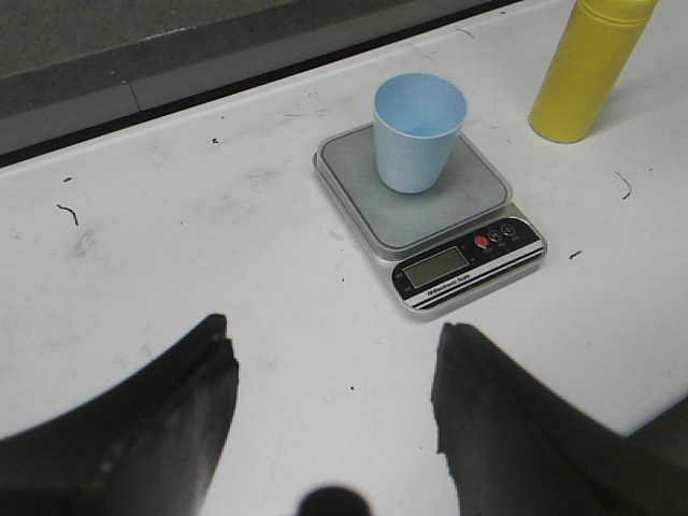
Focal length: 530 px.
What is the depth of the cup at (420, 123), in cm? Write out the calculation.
Real size: about 9.9 cm
Endpoints: (420, 73), (420, 191)
Size in pixels = 191 - 73 = 118 px
Depth = focal length * real size / size in pixels = 530 * 9.9 / 118 = 44.5 cm
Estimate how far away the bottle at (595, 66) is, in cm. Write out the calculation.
Real size: about 5.9 cm
Endpoints: (557, 49), (617, 76)
Size in pixels = sqrt((617 - 557)^2 + (76 - 49)^2) = 66 px
Depth = focal length * real size / size in pixels = 530 * 5.9 / 66 = 47.4 cm
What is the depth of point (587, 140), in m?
0.568
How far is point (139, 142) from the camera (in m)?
0.552
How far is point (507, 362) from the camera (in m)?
0.095
